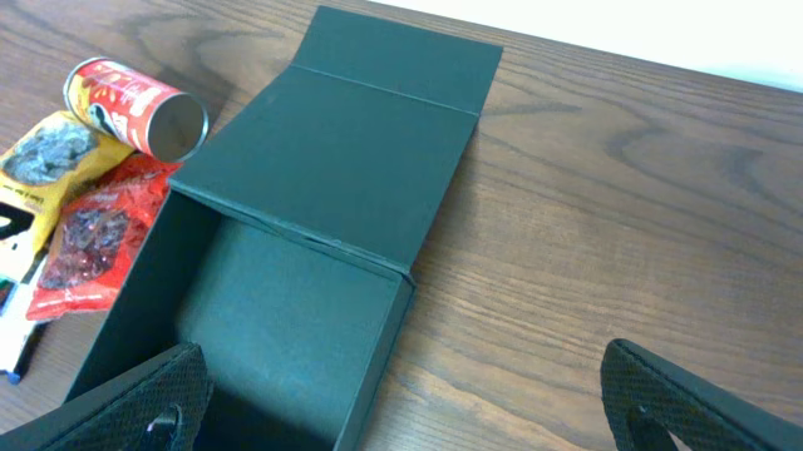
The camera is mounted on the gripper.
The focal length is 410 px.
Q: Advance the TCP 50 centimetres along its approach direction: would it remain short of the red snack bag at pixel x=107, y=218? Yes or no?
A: No
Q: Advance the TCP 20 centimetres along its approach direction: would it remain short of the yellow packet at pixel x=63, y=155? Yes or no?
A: Yes
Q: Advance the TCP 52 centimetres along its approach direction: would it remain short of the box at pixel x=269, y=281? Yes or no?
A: No
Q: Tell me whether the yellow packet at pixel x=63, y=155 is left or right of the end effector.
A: For the yellow packet at pixel x=63, y=155, it's left.
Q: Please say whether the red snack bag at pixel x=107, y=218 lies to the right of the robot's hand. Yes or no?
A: No
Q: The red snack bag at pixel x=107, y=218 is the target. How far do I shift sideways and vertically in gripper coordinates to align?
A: Shift 260 millimetres left and 74 millimetres down.
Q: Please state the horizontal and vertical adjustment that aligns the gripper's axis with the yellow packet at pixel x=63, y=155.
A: Shift 320 millimetres left and 29 millimetres down.
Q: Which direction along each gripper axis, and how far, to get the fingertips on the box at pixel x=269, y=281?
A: Move 117 millimetres left, 128 millimetres down and 238 millimetres forward.
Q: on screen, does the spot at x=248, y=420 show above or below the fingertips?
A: The spot at x=248, y=420 appears below the fingertips in the image.
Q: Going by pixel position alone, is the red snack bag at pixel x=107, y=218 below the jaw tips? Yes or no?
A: No.
